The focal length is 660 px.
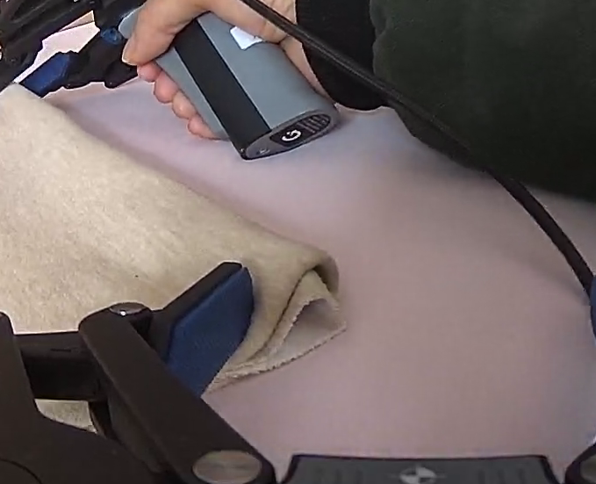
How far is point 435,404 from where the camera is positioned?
0.148m

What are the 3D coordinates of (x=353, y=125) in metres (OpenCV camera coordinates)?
(0.025, -0.054, 0.298)

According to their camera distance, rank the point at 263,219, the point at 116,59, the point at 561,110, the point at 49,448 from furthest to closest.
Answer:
the point at 116,59, the point at 263,219, the point at 561,110, the point at 49,448

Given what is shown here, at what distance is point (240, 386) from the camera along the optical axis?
0.536 feet

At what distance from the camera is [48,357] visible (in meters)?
0.099

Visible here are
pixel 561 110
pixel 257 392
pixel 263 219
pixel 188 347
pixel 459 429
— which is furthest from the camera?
pixel 263 219

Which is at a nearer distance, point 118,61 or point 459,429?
point 459,429

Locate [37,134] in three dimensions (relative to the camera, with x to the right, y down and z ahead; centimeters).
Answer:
(-13.7, -5.0, 32.1)

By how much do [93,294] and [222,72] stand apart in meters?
0.129

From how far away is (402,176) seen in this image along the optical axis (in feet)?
0.807

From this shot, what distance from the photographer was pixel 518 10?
0.189 meters

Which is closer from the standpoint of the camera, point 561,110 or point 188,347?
point 188,347

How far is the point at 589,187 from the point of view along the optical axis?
20.1cm

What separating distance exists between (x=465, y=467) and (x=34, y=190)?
0.833ft

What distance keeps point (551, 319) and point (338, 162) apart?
123mm

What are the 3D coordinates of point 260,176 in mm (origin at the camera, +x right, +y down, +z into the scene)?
(-15, -26, 264)

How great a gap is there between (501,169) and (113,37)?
233 mm

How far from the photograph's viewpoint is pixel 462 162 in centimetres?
24.2

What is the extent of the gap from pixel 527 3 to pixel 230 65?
0.140 meters

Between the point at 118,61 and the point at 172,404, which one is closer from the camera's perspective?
the point at 172,404

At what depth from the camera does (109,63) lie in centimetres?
36.5

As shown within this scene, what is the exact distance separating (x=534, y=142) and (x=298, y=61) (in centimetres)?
12.1

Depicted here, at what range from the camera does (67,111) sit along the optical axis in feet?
1.213
